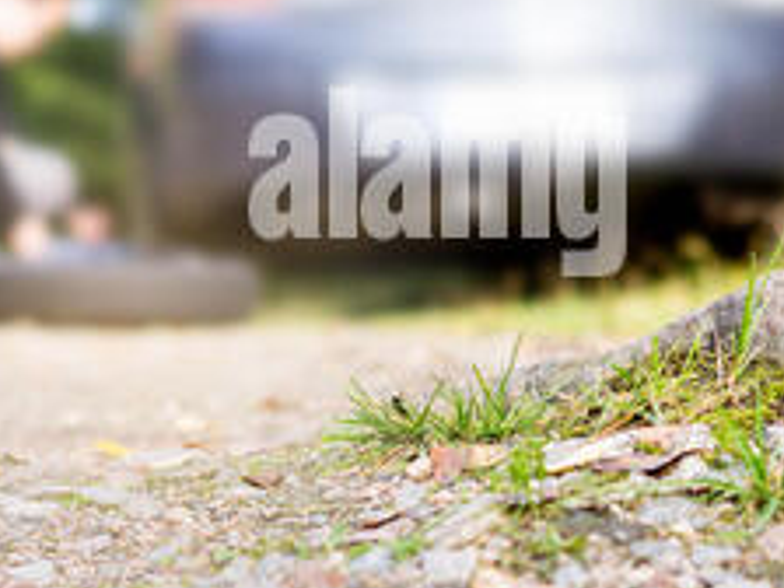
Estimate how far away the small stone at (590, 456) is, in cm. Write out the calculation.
Edges: (543, 463), (635, 449)
Actual span: about 13.8 cm
Apparent span = sqrt((635 - 543)^2 + (463 - 449)^2) = 93 px
Focal length: about 1690 px
Depth = focal length * actual span / apparent span = 1690 * 13.8 / 93 = 250.8 cm
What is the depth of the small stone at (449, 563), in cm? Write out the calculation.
Edges: (421, 565), (477, 565)
Actual span: about 7.6 cm
Apparent span = 477 - 421 = 56 px
Depth = focal length * actual span / apparent span = 1690 * 7.6 / 56 = 229.4 cm
